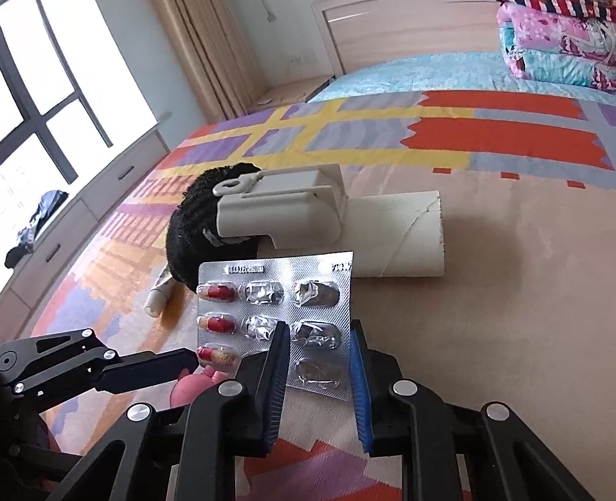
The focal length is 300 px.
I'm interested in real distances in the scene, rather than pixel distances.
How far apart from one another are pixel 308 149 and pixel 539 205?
0.21 metres

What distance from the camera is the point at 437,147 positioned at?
0.22 m

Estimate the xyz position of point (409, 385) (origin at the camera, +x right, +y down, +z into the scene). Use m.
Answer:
(0.028, 0.038, 0.076)

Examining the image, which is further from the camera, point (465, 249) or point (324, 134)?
point (324, 134)

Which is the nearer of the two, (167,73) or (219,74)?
(167,73)

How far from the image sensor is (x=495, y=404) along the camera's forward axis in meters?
0.06

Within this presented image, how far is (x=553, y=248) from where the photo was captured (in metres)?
0.12

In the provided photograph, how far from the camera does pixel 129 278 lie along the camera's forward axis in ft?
0.85

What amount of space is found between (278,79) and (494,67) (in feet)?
4.82

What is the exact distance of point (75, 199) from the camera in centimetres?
111.2

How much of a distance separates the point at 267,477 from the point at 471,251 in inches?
5.92

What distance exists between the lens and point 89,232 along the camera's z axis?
1.19 meters

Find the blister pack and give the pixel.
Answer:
[274,316]

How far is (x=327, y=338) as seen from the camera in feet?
0.38

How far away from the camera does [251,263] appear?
14.4 cm

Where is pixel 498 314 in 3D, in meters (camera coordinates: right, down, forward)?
(0.087, 0.029, 0.118)

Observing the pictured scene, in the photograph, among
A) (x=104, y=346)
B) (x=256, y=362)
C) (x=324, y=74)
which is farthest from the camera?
(x=324, y=74)

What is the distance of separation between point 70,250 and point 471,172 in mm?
1544
